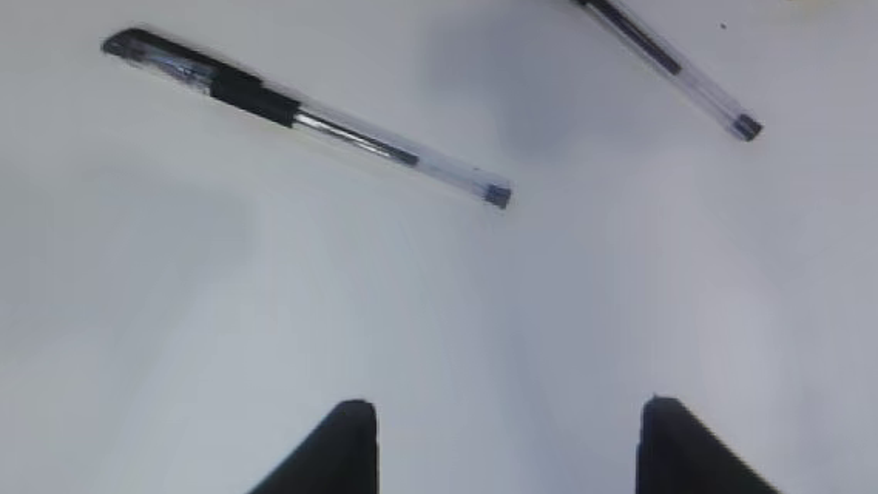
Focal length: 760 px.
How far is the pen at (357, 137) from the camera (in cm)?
26.3
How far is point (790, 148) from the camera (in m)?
0.300
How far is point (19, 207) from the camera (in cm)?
26.5
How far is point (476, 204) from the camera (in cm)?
28.5
